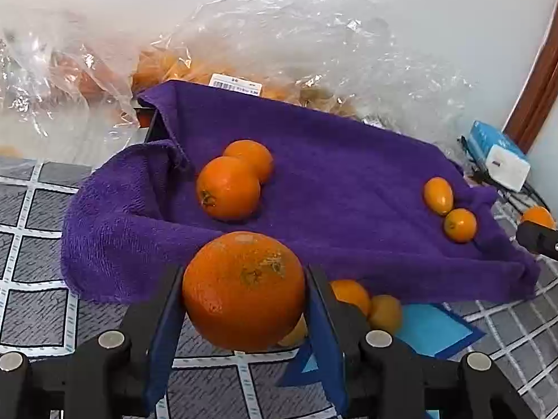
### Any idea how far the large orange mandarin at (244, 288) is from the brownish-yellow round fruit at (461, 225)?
Approx. 27.0 cm.

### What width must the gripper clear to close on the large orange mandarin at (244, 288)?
Approx. 3.7 cm.

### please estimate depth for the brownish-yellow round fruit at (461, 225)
Approx. 27.7 cm.

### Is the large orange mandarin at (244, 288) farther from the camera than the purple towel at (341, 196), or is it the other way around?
The purple towel.

